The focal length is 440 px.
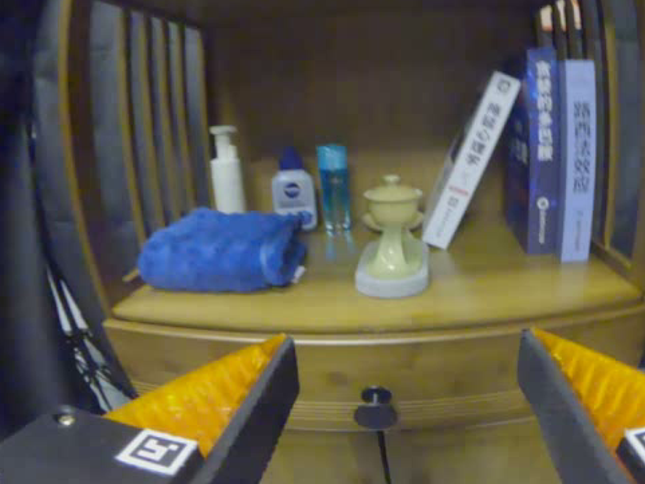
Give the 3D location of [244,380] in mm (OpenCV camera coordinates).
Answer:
(-25, 48, 126)

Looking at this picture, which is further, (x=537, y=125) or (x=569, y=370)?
(x=537, y=125)

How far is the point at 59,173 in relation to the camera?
0.723 metres

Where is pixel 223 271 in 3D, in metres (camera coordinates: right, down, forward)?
(-0.103, 0.037, 0.447)

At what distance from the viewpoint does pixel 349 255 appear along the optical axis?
0.551 meters

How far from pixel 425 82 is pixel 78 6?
505mm

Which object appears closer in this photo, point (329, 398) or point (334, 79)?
point (329, 398)

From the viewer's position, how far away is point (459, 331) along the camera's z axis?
36.1 cm

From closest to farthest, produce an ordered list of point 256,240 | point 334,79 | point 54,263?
point 256,240
point 334,79
point 54,263

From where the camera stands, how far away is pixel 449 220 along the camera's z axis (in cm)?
52.1

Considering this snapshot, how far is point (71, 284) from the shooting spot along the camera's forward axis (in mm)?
821

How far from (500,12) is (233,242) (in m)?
0.551

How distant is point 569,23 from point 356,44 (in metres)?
0.323

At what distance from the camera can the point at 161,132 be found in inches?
21.09

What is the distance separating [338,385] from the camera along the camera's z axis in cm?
38.8

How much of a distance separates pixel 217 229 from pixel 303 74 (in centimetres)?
32.5

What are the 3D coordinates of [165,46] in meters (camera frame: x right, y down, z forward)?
(-0.226, -0.286, 0.512)

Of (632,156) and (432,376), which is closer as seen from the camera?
(432,376)

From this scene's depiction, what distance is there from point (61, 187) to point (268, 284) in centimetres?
54.6

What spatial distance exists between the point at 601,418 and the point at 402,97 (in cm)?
62.7

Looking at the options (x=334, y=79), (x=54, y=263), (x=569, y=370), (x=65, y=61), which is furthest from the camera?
(x=54, y=263)

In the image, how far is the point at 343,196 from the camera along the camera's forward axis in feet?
2.047

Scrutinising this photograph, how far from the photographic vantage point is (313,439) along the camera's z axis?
42.5 cm
